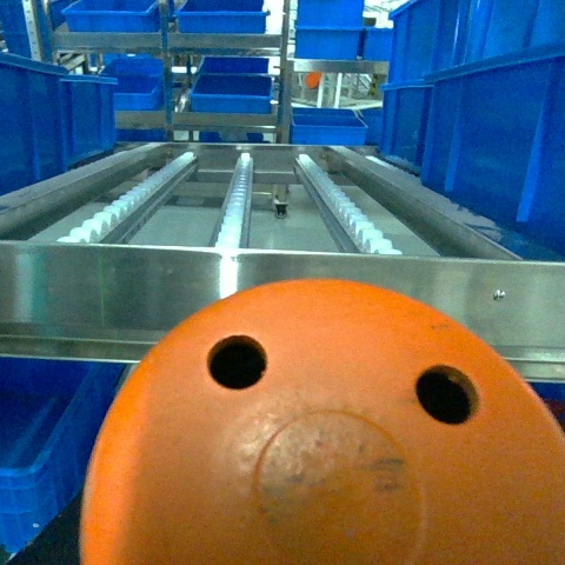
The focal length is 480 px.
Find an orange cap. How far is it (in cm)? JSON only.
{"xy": [336, 447], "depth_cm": 6.3}
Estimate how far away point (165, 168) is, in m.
0.93
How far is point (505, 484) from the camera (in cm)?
6.0
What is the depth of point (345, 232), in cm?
56.4
